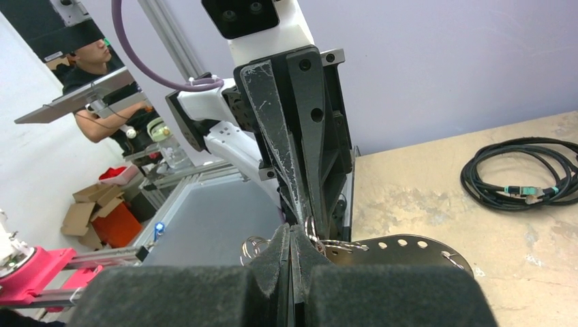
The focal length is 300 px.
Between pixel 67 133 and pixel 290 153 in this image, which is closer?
pixel 290 153

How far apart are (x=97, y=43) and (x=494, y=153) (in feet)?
4.546

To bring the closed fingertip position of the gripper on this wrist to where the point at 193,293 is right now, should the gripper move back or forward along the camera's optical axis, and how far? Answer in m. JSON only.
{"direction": "back", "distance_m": 0.116}

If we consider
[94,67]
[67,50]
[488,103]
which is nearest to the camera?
[488,103]

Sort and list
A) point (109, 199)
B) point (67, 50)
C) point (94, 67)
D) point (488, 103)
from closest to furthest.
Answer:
1. point (488, 103)
2. point (67, 50)
3. point (94, 67)
4. point (109, 199)

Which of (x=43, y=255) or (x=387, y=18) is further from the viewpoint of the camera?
(x=43, y=255)

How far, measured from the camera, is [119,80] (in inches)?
41.78

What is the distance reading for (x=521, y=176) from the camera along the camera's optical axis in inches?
19.33

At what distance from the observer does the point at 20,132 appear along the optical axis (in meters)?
2.110

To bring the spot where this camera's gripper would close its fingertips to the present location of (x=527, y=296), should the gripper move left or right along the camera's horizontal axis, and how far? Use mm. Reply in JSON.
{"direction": "right", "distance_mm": 283}

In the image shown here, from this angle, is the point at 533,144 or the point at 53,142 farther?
the point at 53,142

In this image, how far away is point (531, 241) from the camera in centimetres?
40.2

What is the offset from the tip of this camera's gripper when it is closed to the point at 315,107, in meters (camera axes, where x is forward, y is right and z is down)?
(0.041, 0.015, -0.064)

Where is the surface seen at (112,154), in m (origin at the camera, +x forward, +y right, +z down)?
(2.768, -1.720, -0.118)

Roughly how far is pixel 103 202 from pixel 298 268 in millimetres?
2617

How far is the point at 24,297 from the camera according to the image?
0.717 m

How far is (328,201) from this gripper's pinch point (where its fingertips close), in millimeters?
63

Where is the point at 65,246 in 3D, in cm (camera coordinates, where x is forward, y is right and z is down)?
(223.7, -175.0, 60.8)

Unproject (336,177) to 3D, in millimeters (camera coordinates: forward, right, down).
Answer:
(226, 32, 8)

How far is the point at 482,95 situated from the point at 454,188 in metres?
0.226

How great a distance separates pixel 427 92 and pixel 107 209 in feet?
7.826

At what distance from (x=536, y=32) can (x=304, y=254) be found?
66.9cm

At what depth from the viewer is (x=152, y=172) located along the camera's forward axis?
129.7 centimetres

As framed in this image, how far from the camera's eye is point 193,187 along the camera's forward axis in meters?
0.922

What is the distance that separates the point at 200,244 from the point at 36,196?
86.56 inches

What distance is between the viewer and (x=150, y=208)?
2535 millimetres

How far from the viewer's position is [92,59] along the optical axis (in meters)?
1.162
